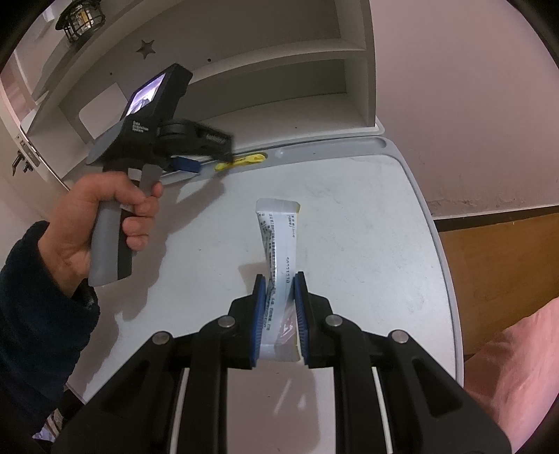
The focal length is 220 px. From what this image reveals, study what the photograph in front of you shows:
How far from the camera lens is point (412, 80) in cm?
32.1

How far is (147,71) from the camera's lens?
0.29 meters

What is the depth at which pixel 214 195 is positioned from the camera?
26.4 centimetres

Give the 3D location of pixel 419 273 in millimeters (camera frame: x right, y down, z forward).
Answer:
(121, 39, 156)

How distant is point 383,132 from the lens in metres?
0.26

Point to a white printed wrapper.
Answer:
(275,240)

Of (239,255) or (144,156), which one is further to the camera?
(239,255)

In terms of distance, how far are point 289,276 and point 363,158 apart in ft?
0.61

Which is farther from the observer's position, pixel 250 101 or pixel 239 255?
pixel 250 101

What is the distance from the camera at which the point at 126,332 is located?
0.602 ft

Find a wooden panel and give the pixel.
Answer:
(489, 251)

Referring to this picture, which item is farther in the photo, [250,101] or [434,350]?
[250,101]

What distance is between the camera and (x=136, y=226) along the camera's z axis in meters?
0.13

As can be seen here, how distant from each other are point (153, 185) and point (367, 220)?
0.19 m

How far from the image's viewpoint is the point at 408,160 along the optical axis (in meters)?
0.52

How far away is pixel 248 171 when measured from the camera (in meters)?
0.27

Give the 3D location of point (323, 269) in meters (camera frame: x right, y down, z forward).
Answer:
(0.037, 0.035, 0.181)

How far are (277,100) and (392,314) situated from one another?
1.358 ft

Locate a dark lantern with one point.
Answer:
[79, 19]

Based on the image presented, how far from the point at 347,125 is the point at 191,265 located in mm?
285
